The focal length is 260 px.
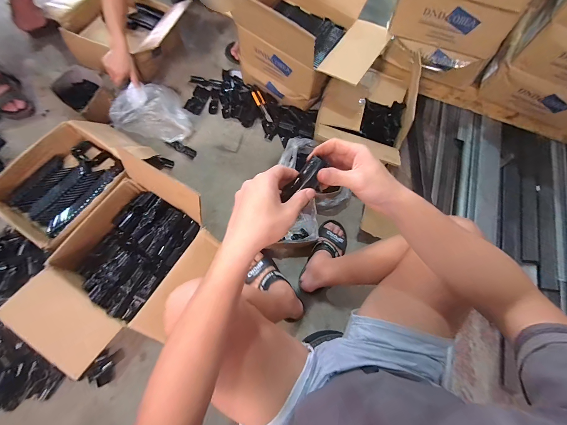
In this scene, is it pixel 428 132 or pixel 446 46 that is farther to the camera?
pixel 428 132

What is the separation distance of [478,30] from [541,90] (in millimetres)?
278

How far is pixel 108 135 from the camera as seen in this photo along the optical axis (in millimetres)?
831

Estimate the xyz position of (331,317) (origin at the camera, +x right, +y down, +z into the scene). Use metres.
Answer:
(0.148, 0.326, 0.789)

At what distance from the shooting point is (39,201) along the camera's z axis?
80.8cm

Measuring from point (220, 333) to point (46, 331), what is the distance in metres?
0.593

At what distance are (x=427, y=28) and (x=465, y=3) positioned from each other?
0.328 ft

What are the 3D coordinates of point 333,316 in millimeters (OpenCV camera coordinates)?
(155, 322, 791)

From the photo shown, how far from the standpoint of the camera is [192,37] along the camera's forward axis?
3.933 ft

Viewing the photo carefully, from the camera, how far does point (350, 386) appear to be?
42.4 cm

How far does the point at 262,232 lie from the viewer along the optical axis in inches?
11.57

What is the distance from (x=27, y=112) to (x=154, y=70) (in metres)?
0.503

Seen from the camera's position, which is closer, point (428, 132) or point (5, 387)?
point (5, 387)

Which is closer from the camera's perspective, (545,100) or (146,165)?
(146,165)

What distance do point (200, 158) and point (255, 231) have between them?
745mm

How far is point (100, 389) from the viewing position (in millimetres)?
699

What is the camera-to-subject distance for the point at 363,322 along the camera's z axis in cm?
56.0

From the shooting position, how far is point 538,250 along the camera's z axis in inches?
32.43

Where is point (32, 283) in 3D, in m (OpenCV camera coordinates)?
(-0.622, 0.177, 0.634)

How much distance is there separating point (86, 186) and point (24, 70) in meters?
0.629

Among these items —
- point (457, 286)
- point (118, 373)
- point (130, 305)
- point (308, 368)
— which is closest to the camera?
point (457, 286)

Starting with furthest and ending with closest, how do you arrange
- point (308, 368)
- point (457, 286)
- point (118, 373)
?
point (118, 373), point (308, 368), point (457, 286)

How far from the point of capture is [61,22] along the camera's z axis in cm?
94.8
